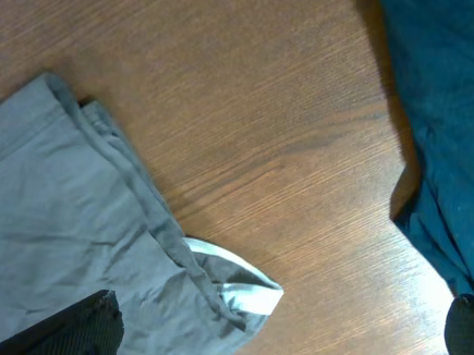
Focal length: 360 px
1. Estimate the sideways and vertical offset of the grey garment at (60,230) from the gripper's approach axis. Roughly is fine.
You'd move 8 inches to the left and 4 inches down.
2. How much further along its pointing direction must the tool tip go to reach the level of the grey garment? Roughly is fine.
8 inches more.
